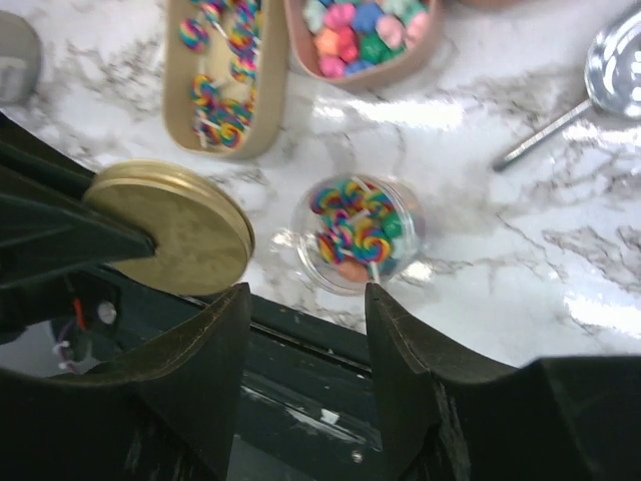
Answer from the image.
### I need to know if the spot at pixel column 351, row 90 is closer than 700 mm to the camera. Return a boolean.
True

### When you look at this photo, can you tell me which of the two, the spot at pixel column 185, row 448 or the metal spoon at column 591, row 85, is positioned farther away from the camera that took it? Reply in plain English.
the metal spoon at column 591, row 85

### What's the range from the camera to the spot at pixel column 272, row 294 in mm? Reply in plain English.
Around 371 mm.

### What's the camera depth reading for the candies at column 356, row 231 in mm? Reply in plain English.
274 mm or so.

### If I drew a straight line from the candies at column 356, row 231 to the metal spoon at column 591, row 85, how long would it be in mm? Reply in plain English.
About 161 mm.

